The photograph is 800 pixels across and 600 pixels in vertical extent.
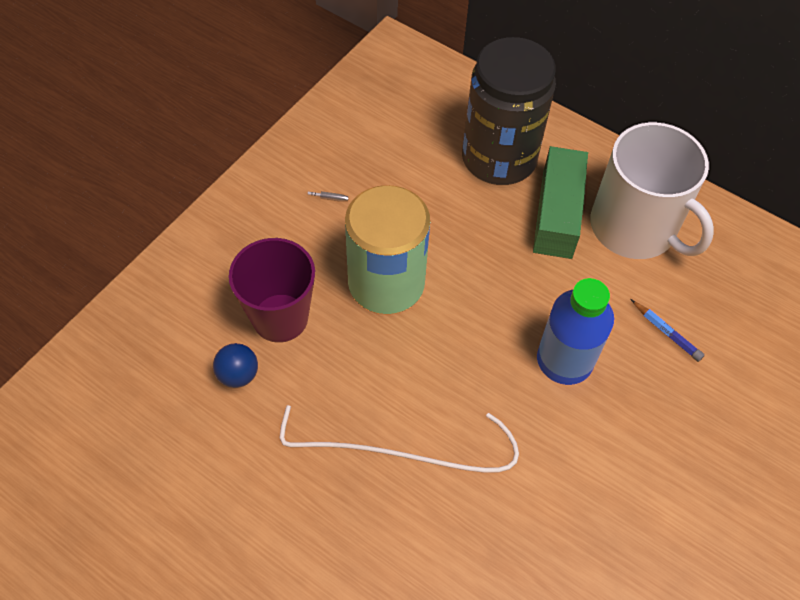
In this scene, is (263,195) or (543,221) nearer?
(543,221)

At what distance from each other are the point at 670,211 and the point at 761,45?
0.349 m

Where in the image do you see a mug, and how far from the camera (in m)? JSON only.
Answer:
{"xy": [643, 212], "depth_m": 0.831}

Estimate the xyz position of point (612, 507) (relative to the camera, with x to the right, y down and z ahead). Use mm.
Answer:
(180, 176, 764)

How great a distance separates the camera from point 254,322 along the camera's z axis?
0.805 m

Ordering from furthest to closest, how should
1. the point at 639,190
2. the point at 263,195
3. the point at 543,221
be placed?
1. the point at 263,195
2. the point at 543,221
3. the point at 639,190

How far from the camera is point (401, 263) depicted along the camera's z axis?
778 mm

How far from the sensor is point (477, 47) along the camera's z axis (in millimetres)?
1330

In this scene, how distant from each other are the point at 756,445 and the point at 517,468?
0.214m

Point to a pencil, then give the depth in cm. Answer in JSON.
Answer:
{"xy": [670, 332], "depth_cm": 84.2}

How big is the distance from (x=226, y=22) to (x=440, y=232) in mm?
1502

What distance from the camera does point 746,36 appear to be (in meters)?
1.048

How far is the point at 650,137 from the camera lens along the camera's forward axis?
34.04 inches

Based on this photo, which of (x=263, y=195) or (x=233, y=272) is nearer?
(x=233, y=272)

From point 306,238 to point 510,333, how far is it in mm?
223

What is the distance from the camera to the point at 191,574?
0.728m

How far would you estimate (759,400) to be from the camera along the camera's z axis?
0.818 m

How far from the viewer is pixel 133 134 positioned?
6.600 ft

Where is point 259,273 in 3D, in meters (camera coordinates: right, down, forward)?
(-0.129, -0.024, 0.827)
